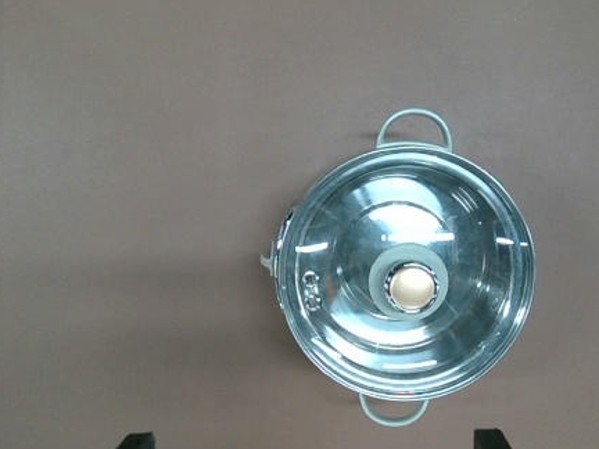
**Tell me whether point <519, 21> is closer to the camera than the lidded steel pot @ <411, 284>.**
Nope.

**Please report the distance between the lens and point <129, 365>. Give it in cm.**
Approximately 66.6 centimetres.

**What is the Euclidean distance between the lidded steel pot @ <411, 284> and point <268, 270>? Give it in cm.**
Approximately 23.5 centimetres.

